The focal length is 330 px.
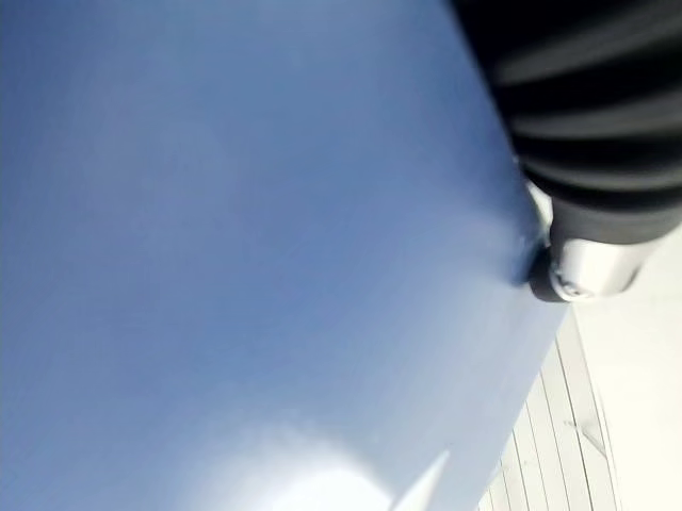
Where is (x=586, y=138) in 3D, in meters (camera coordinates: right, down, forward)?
(0.046, -0.026, 0.065)

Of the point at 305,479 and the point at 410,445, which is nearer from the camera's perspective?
the point at 305,479

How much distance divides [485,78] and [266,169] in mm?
52

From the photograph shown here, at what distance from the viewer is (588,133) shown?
2.45 inches

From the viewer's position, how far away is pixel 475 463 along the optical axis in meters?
0.124

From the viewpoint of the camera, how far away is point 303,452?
0.062 metres

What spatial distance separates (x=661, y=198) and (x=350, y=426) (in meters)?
0.081

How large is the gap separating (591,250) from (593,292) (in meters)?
0.018

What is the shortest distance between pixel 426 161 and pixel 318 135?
0.026 meters

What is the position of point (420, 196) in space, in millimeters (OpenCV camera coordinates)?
(14, -16, 66)

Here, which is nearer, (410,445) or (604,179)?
(604,179)

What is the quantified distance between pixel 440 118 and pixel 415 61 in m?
0.012

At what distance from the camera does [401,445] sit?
0.087 metres

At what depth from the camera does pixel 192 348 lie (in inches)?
1.71

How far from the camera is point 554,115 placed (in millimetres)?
63

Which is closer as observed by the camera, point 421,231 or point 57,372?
point 57,372

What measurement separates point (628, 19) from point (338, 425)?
0.269ft

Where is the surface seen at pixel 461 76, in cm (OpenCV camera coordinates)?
(2.2, -3.9, 6.5)

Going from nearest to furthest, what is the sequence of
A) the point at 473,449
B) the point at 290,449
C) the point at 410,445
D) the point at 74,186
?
the point at 74,186 → the point at 290,449 → the point at 410,445 → the point at 473,449

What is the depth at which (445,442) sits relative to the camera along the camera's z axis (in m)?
0.103

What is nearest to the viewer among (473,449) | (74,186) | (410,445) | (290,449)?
(74,186)

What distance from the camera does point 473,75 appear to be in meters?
0.068

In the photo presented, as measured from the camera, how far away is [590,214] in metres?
0.080
